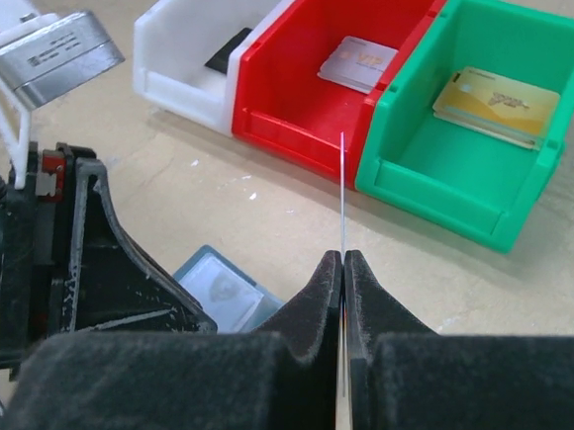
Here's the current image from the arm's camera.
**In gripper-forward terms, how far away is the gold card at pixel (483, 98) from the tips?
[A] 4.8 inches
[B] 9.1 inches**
B

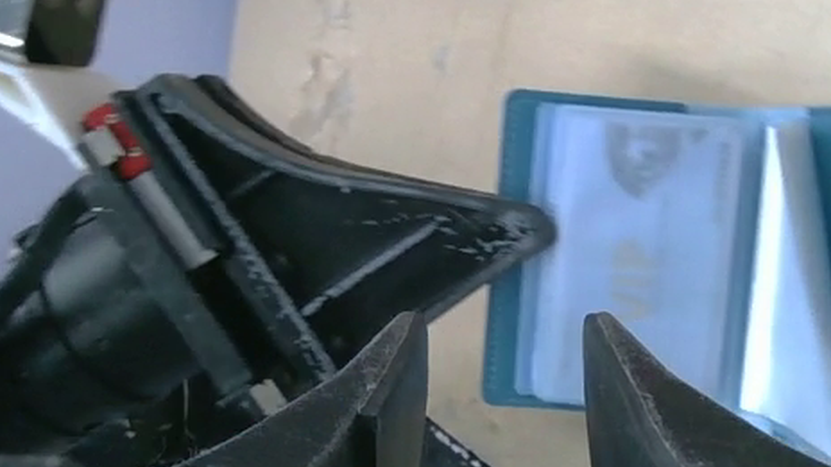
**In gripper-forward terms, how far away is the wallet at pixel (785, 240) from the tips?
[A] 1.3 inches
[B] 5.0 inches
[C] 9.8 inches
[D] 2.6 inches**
D

